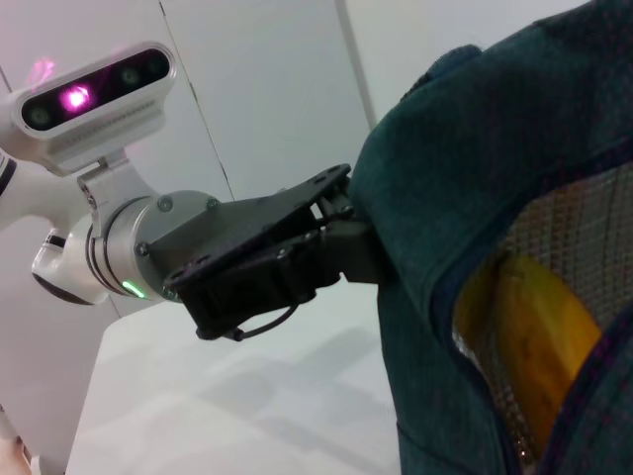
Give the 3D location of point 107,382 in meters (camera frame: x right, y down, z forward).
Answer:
(-0.184, 0.122, 0.515)

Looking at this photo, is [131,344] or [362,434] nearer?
[362,434]

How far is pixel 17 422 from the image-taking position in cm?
140.4

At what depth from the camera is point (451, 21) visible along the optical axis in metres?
0.860

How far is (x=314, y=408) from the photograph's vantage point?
0.390 metres

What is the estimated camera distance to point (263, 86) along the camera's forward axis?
1315mm

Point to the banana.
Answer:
(534, 337)

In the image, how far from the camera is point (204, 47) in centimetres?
127.4

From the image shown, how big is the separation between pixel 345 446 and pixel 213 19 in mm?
1115

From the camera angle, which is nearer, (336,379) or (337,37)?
(336,379)

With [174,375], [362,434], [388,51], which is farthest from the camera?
[388,51]

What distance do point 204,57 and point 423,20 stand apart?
530mm

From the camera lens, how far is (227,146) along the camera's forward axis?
1.330 m

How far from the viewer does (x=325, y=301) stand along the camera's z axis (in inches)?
21.20

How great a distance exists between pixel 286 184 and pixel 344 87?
25.4 centimetres

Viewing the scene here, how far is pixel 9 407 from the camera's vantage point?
4.554 feet

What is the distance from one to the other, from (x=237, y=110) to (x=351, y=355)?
97.6 centimetres

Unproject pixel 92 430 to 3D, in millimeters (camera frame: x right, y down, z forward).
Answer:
(-172, 142, 450)
